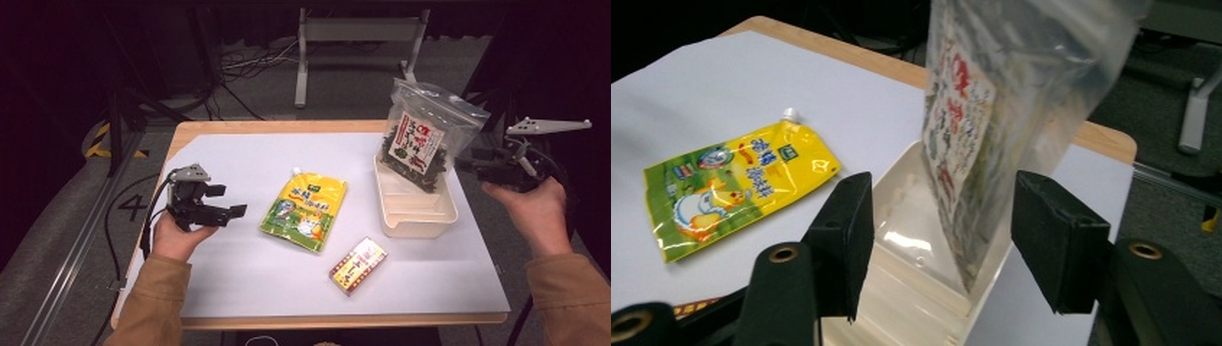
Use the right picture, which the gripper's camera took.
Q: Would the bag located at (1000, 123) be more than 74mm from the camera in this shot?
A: yes
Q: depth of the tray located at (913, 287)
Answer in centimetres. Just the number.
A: 29.4
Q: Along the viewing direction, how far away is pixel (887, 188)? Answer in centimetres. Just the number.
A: 33.2
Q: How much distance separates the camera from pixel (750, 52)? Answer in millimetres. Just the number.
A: 574
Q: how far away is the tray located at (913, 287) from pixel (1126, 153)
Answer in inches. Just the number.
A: 13.3
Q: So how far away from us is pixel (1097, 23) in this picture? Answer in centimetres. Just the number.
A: 9.3
